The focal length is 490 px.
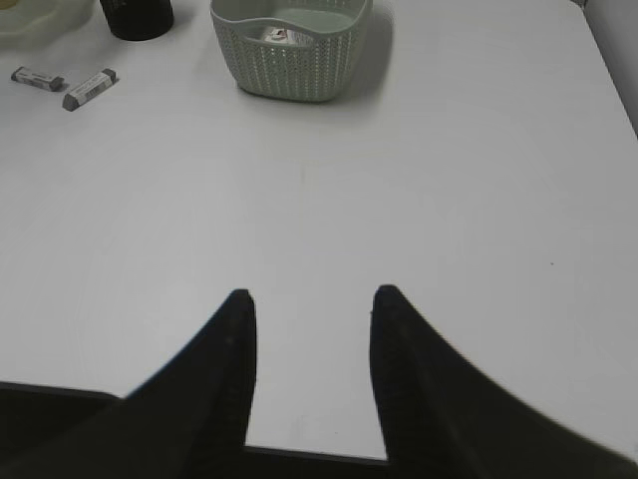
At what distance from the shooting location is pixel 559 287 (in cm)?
37.9

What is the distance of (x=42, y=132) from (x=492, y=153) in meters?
0.439

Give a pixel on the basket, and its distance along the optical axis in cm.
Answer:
[290,60], 46.2 cm

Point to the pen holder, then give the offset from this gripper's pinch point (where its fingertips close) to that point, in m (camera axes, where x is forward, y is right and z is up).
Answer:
[136, 15], offset (0.439, -0.209, 0.259)

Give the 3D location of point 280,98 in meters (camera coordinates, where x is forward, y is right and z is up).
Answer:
(0.514, -0.043, 0.129)

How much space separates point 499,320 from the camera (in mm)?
363

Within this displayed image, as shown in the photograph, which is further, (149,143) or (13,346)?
(149,143)

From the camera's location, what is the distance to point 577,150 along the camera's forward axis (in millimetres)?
469

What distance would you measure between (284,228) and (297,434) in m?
0.165

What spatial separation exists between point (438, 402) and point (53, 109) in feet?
1.777

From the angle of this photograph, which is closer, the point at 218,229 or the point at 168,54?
the point at 218,229

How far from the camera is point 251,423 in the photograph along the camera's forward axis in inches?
12.57

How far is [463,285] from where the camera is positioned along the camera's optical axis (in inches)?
14.97

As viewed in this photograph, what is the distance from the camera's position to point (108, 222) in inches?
16.45

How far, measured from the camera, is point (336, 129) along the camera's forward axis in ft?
1.603

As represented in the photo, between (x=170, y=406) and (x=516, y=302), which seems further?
(x=516, y=302)

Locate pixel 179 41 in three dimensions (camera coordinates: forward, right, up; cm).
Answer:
(57.8, -16.6, 21.1)

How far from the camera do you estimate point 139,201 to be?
1.416ft

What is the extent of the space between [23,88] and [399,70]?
40.5cm
